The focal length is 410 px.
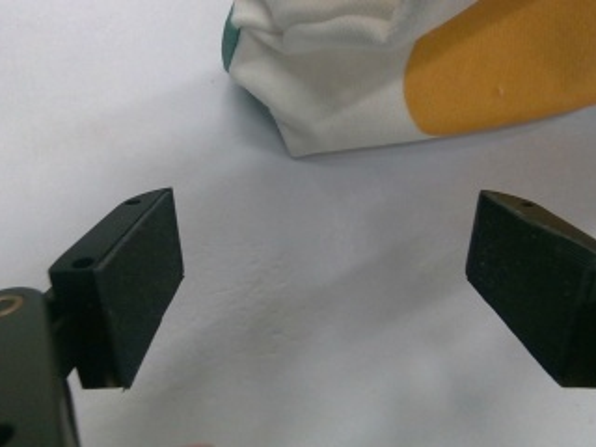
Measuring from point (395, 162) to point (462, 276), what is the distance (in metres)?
0.057

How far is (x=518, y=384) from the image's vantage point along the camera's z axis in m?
0.131

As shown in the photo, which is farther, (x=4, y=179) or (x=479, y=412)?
(x=4, y=179)

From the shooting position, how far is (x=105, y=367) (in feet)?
0.248

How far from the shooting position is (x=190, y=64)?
0.670 feet

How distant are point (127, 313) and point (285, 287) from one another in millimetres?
70

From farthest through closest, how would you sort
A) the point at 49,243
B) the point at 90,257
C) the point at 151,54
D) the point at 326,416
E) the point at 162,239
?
the point at 151,54
the point at 49,243
the point at 326,416
the point at 162,239
the point at 90,257

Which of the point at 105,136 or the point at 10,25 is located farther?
the point at 10,25

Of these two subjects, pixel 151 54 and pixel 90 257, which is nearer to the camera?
pixel 90 257

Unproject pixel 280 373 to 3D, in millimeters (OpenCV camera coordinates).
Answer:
(-6, 48, 128)

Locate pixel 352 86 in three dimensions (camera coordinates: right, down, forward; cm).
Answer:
(2.0, -5.0, 14.7)

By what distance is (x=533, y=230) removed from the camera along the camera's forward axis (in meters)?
0.086

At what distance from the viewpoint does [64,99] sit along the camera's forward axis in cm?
18.5

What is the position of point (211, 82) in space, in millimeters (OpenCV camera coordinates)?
(-42, -69, 197)

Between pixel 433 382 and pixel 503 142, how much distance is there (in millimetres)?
120

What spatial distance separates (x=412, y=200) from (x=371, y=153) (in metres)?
0.029

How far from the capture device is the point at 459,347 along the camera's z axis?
0.136m

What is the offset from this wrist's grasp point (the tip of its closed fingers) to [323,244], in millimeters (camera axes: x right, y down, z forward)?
(5, 13, 46)

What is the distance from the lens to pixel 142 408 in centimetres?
12.0

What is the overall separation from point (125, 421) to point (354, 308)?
79mm

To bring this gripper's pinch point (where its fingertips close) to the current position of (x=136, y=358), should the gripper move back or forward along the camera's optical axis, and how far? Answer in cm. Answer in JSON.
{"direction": "back", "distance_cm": 2.5}

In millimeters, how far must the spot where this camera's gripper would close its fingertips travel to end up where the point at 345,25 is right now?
47

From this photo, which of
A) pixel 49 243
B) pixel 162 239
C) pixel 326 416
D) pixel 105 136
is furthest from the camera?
pixel 105 136

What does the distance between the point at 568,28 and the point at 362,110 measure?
7.4cm

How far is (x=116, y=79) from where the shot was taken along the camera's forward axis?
195mm

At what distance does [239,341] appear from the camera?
13.2cm

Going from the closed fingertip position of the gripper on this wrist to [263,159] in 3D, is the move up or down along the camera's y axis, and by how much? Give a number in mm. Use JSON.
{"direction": "up", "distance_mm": 23}
